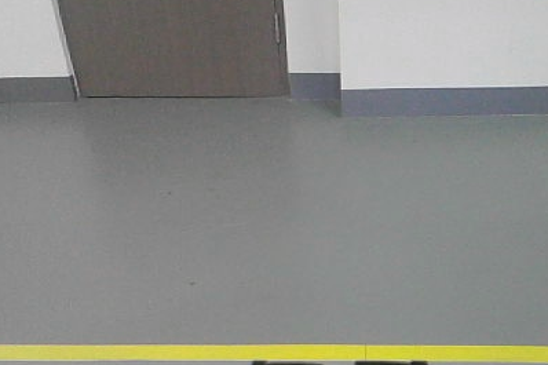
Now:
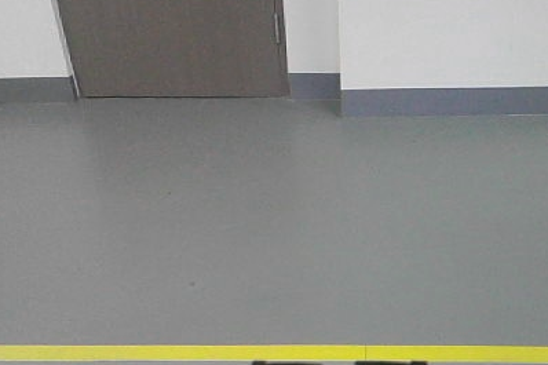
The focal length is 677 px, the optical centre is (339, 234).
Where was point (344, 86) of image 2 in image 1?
[345, 85]
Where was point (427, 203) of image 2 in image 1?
[427, 202]
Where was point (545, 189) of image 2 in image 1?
[546, 189]
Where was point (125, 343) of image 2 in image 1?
[126, 343]
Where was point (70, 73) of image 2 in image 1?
[71, 73]
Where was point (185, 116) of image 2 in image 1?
[185, 116]
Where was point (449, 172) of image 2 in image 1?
[449, 172]
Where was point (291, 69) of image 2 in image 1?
[291, 69]
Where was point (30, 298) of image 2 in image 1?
[31, 297]
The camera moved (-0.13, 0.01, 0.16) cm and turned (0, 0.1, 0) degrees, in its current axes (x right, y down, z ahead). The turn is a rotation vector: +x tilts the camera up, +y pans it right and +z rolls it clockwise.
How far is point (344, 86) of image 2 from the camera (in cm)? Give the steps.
Same point in image 1: (345, 85)
Lens distortion: small
Without the rotation = (345, 85) rotated by (0, -0.1, 0) degrees = (344, 85)
Parallax in y = 85 - 86 = -1 px, too small to triangulate
Depth by eye ~ 265.3 cm
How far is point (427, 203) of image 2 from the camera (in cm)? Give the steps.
Same point in image 1: (427, 202)
Lens distortion: small
Without the rotation = (427, 202) rotated by (0, -0.1, 0) degrees = (426, 202)
Parallax in x = 426 - 427 = -1 px, too small to triangulate
Depth by eye ~ 206.2 cm
